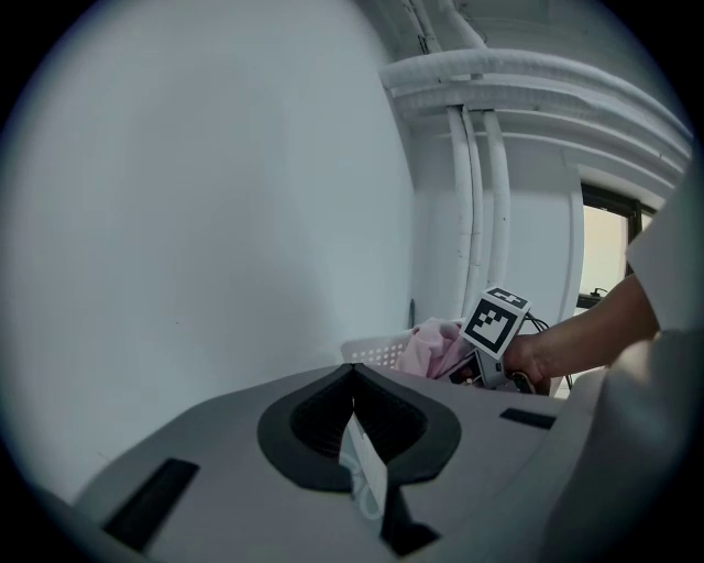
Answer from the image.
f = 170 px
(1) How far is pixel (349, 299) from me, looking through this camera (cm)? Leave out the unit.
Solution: 48.1
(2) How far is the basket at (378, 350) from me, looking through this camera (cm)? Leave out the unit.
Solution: 31.2
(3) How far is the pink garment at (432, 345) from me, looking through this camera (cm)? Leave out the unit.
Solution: 22.7
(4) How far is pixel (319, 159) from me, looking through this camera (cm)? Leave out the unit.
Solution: 32.0
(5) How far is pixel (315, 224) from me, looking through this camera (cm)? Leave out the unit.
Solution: 34.2
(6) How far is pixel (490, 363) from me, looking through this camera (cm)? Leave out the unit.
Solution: 16.3
